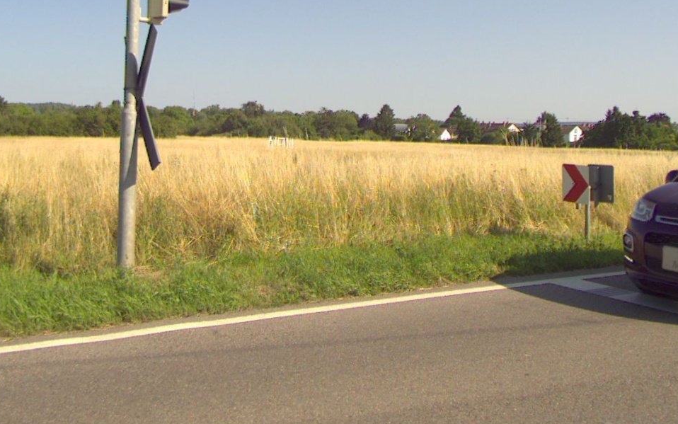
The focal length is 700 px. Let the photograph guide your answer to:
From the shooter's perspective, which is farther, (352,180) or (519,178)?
(519,178)

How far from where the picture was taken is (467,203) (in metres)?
11.3

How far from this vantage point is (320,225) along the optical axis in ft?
30.0

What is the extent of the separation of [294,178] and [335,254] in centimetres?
224

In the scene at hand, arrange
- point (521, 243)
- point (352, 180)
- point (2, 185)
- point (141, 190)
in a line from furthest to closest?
point (352, 180) > point (521, 243) > point (141, 190) > point (2, 185)

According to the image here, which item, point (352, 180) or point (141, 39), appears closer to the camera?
point (141, 39)

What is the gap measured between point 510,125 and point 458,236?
9.27ft

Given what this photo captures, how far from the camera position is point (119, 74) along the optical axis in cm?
591

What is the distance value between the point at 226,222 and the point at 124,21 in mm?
2732

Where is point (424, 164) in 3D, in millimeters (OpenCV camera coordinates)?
(1282, -717, 11107)

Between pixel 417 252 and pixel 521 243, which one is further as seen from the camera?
pixel 521 243

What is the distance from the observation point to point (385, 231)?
8.98 metres

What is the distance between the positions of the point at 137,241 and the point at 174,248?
0.41 meters

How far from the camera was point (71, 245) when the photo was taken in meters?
6.74

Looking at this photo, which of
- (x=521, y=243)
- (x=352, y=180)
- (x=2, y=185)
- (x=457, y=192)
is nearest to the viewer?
(x=2, y=185)

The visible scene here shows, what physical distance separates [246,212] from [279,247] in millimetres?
840

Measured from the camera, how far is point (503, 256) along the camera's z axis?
833 cm

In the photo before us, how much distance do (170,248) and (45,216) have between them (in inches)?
55.1

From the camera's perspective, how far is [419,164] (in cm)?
1137

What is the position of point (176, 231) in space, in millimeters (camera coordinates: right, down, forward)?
(-1810, 222, 7663)

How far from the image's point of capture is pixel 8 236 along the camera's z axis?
6.60 meters

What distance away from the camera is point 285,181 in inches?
354

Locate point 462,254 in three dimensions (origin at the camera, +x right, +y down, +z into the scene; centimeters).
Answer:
(128, 42, 788)
